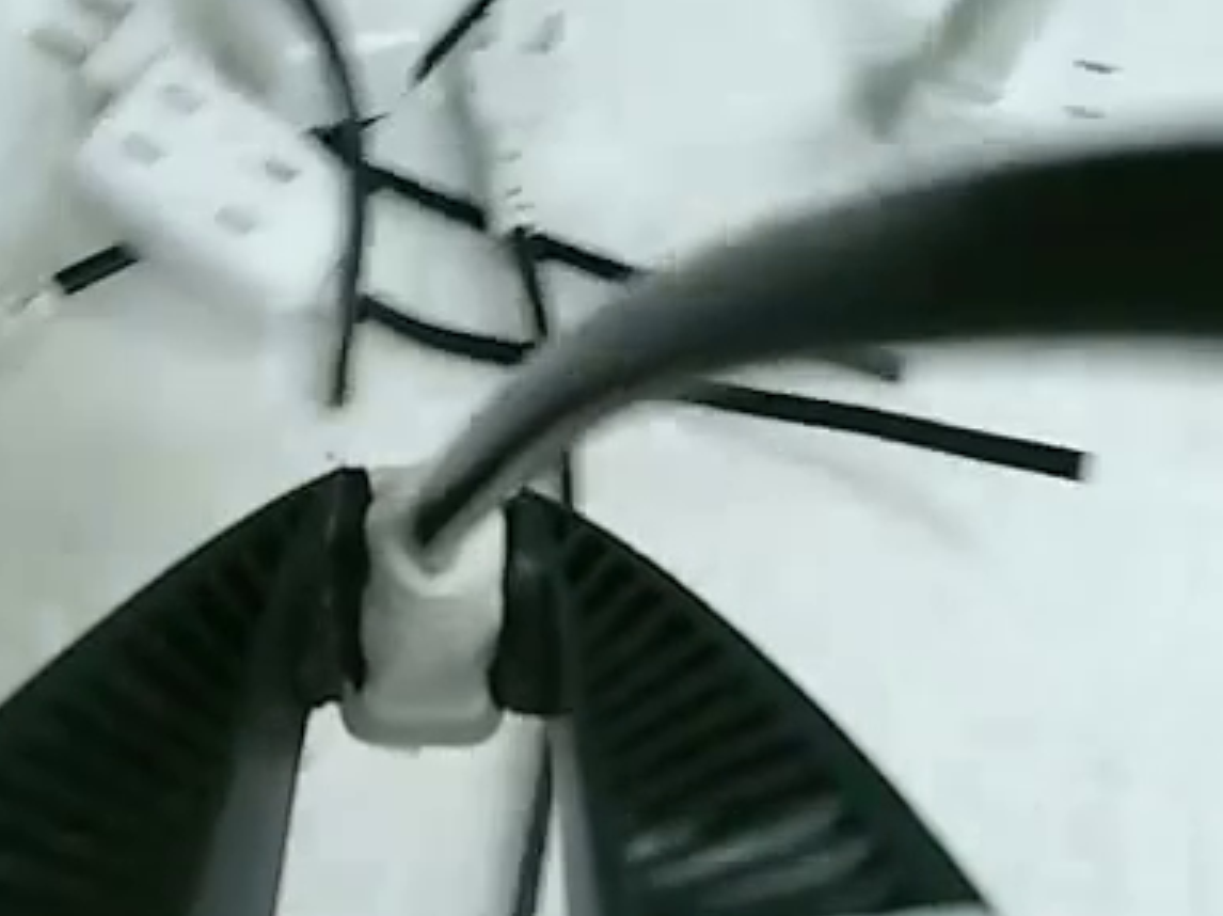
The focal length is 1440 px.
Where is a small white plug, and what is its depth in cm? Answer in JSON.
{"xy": [430, 606], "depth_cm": 11.9}
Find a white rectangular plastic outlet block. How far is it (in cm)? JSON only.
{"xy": [219, 190], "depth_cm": 25.0}
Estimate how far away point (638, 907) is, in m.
0.085
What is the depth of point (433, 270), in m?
0.272
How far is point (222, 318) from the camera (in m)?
0.264
